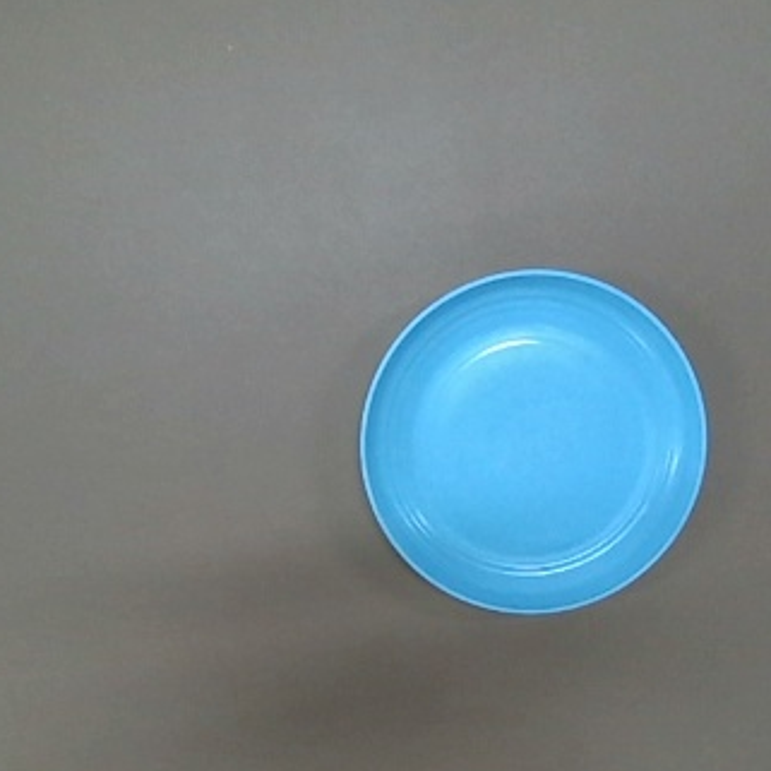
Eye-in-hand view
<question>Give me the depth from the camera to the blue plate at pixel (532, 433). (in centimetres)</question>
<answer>Around 54.6 centimetres</answer>
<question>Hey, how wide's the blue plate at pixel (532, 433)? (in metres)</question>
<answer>Around 0.197 metres</answer>
